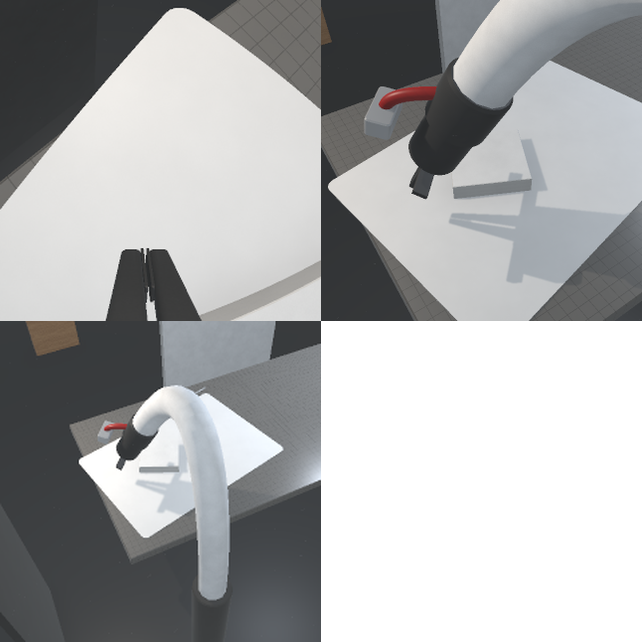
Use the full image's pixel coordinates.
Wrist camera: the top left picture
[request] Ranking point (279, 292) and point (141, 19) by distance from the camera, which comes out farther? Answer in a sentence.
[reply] Depth comparison of point (279, 292) and point (141, 19): the farther is point (141, 19).
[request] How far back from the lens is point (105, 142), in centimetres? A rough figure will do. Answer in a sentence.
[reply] The camera depth at point (105, 142) is 18 cm.
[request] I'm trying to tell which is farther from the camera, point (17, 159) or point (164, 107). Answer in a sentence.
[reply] In terms of distance to the camera, between point (17, 159) and point (164, 107) the larger belongs to point (17, 159).
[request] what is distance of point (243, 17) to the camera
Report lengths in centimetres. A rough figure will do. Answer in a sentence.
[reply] From where the picture was taken, point (243, 17) is about 22 cm away.
